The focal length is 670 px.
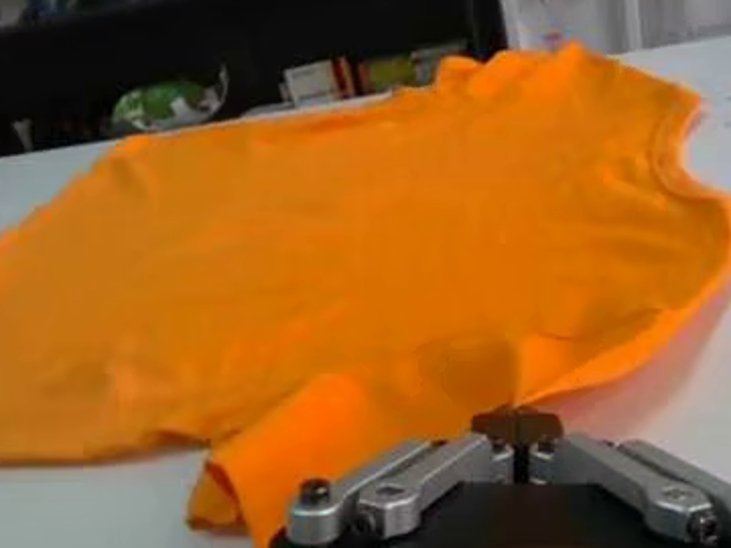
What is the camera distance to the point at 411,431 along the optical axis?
10.50 inches

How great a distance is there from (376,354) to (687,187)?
0.186m

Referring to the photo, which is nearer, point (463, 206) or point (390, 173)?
point (463, 206)

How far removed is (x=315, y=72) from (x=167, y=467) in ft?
5.792

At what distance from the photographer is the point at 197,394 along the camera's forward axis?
12.61 inches

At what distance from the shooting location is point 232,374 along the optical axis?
0.327 metres

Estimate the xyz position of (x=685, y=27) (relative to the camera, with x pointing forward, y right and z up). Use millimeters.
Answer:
(1670, 863, 671)

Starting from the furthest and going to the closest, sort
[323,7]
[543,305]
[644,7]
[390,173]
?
[323,7] → [644,7] → [390,173] → [543,305]

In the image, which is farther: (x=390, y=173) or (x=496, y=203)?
(x=390, y=173)

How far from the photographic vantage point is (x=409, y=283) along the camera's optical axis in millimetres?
353

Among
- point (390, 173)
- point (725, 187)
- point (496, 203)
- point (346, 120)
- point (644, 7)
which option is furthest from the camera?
point (644, 7)

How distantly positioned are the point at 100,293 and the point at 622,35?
1344mm

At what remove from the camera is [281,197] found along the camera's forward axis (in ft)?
1.635

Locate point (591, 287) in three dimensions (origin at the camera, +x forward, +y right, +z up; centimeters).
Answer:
(29.9, 10.6, -0.6)

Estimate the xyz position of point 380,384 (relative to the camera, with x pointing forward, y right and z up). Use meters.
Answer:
(0.269, 0.007, -0.044)

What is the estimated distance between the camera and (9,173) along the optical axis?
30.69 inches

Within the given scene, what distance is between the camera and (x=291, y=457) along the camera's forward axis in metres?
0.242

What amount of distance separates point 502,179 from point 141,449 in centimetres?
25.4

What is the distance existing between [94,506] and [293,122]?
0.413 meters

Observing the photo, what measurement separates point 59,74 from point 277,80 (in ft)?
2.366

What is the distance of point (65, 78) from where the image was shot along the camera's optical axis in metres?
2.281

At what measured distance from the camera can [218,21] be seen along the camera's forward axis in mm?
2023

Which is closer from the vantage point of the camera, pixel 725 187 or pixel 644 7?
pixel 725 187
